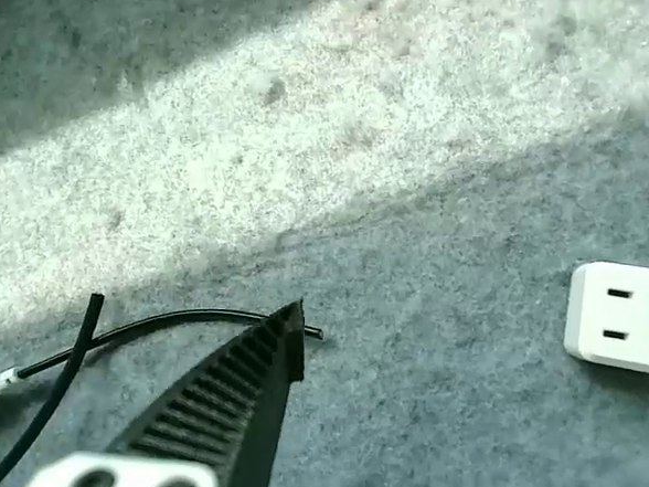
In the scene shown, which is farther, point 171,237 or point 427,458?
point 171,237

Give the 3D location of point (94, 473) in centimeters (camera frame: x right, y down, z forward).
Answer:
(-3.4, 3.4, 7.4)

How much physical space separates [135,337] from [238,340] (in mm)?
105

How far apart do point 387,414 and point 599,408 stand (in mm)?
67

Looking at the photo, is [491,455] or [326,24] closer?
[491,455]

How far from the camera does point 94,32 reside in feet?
0.75

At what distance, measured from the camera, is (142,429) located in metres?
0.09

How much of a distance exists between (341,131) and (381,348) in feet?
0.27

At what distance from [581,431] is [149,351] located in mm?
156

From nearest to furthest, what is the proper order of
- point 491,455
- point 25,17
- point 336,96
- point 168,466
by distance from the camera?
point 168,466 < point 491,455 < point 336,96 < point 25,17

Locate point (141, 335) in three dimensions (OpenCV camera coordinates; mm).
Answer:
(-73, 36, 200)

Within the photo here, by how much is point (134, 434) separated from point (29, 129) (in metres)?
0.20

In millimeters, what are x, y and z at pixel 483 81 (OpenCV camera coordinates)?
(57, -58, 179)

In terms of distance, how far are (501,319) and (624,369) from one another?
0.127ft

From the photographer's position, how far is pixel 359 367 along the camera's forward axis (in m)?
0.17

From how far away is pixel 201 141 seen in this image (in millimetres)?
205

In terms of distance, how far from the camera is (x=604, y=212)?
0.16 meters

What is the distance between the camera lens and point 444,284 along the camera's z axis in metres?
0.17

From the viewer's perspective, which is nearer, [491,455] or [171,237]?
[491,455]

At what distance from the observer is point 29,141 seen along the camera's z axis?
0.23 metres

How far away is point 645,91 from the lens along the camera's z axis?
164 mm

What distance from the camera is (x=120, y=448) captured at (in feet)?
0.27

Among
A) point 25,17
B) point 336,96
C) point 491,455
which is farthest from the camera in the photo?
point 25,17
